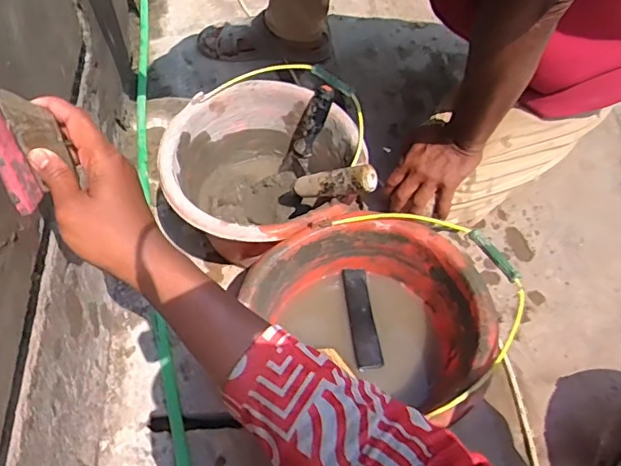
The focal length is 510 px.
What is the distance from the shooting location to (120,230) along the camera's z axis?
1.155 ft

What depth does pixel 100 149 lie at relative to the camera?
36.3cm

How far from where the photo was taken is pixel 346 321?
2.314 ft

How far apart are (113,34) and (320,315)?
626 millimetres

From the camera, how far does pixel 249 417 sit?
0.361m

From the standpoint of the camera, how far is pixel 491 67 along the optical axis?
62.6 cm

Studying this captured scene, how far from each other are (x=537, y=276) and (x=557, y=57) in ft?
1.162

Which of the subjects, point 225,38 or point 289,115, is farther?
point 225,38

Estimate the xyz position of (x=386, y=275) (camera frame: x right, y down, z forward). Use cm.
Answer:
(10.6, 5.9, 73.0)

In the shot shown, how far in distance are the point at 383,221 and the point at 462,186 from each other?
193mm

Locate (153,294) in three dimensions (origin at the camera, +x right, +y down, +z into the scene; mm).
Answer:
(-112, 44, 361)

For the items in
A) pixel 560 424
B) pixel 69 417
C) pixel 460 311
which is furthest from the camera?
pixel 560 424

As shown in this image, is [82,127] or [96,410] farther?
[96,410]

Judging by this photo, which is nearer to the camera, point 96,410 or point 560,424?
point 96,410

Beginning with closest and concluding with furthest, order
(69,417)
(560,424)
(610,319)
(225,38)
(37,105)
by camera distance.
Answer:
(37,105) < (69,417) < (560,424) < (610,319) < (225,38)

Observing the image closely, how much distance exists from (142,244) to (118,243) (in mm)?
17

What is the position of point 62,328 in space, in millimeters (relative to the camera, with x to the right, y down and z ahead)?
(-283, 109, 569)

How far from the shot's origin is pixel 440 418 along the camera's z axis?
1.779 ft

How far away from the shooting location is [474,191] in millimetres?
800

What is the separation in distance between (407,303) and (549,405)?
0.858 feet

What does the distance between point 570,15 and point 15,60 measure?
3.094 feet

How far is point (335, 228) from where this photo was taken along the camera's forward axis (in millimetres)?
667

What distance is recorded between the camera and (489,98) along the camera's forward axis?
67.2cm
